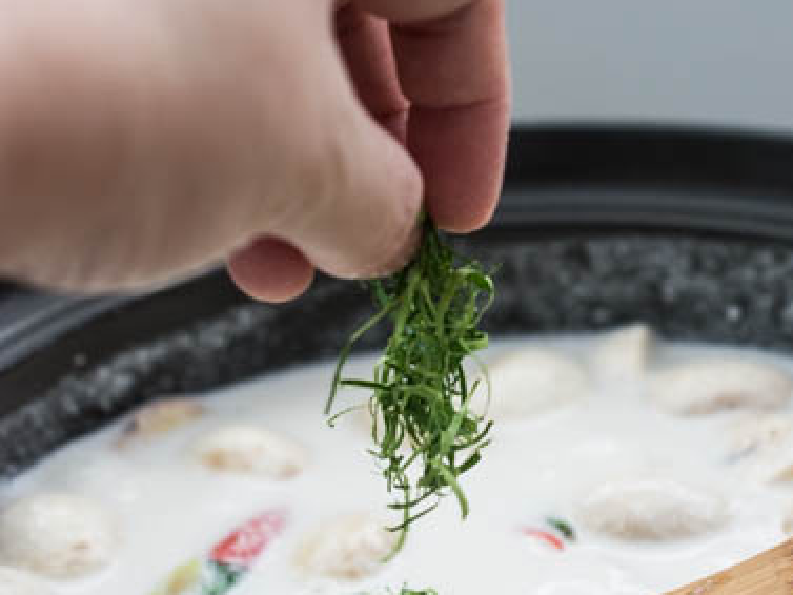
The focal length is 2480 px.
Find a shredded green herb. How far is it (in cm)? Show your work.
Position in the image: (423, 379)
Edge pixels: (394, 551), (432, 223)
Size in the image = sqrt((432 - 394)^2 + (551 - 223)^2) = 330 px
Physical size: about 5.6 cm
Distance = focal length * physical size / size in the image = 2480 * 5.6 / 330 = 42.1 cm
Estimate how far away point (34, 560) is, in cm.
47.8
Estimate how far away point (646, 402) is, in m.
0.55
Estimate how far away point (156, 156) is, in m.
0.29
